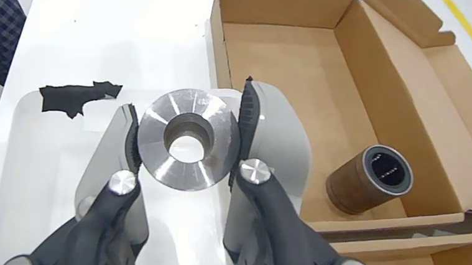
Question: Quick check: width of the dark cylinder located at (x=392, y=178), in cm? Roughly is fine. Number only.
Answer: 5

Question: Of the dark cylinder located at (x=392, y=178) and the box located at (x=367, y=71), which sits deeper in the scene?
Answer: box

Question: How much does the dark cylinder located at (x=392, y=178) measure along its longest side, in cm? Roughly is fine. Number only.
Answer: 8

